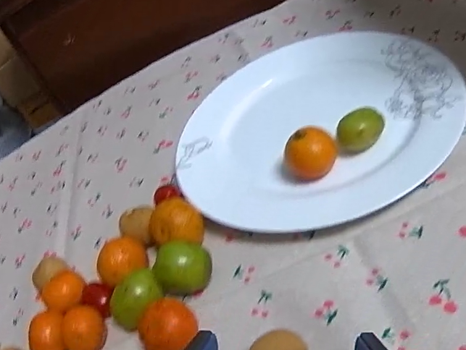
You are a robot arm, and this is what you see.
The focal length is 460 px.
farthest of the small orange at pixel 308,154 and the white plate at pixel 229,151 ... white plate
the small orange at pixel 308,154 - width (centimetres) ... 3.0
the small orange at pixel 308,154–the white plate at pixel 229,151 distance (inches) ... 3.1
